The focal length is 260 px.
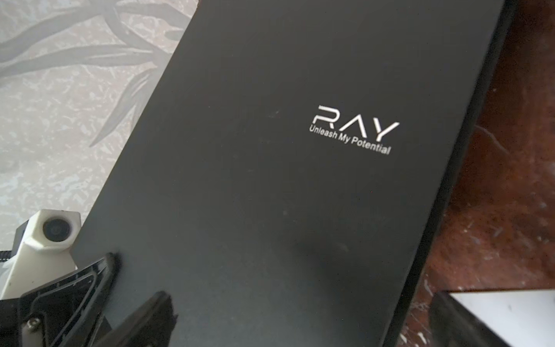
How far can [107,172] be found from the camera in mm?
523

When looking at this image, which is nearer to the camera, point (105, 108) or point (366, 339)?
point (366, 339)

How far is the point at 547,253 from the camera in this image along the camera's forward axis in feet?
0.318

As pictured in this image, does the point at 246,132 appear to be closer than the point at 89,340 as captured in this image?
Yes

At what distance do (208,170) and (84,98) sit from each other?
427 mm

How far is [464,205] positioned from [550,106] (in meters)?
0.051

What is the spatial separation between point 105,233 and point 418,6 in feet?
0.821

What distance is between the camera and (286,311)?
11.6 centimetres

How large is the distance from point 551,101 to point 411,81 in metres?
0.055

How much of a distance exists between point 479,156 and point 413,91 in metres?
0.045

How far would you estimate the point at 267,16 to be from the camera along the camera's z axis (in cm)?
17.4

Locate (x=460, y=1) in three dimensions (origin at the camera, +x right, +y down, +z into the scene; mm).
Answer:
(82, -72, 106)

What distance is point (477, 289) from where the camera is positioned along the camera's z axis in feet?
0.380

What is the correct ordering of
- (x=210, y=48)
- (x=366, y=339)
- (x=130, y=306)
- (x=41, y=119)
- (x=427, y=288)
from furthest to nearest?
(x=41, y=119) > (x=210, y=48) > (x=130, y=306) > (x=427, y=288) > (x=366, y=339)

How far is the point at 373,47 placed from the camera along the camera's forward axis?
12.5 cm

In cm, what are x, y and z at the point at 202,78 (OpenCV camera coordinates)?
(-5.5, -6.7, 19.7)

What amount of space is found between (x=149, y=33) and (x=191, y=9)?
0.091 m

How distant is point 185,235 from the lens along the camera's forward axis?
16.6 cm

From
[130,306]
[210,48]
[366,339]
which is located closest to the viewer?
[366,339]

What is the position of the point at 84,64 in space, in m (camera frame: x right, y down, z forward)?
(-0.317, -0.171, 0.450)

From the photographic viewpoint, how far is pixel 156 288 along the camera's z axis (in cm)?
16.7

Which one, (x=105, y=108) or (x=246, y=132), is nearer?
(x=246, y=132)

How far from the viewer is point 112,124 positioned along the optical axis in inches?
19.71
